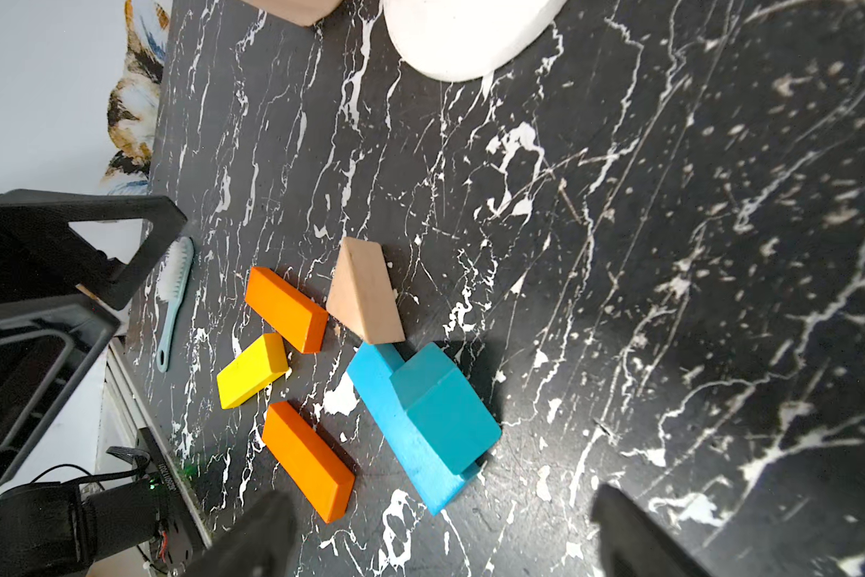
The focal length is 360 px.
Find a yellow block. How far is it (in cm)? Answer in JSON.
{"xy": [260, 364], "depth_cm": 27.5}
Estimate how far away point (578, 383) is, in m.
0.151
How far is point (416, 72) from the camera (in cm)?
20.7
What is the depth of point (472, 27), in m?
0.173
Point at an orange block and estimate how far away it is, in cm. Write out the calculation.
Location: (314, 465)
Edges: (289, 475), (326, 444)
Span in the image = sqrt((326 - 289)**2 + (475 - 444)**2) = 48 px
Real span ~ 3.3 cm
Distance from the camera = focal length * real span / span in the image = 360 * 3.3 / 48 = 24.8 cm
